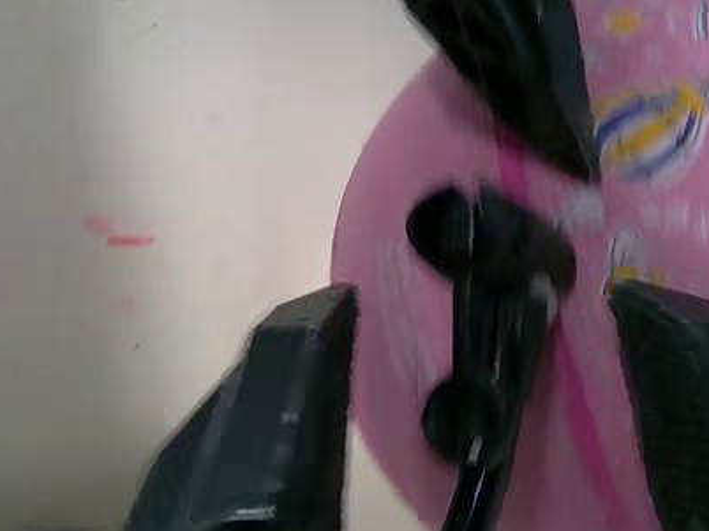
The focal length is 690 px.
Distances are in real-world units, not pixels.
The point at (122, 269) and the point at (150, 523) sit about 20 cm from each other.
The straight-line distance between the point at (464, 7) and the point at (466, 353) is 6 cm.
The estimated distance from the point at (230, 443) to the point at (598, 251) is 8 cm.
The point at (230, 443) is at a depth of 7 cm.
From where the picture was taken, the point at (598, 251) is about 12 cm away.
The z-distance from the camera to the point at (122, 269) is 25 cm.
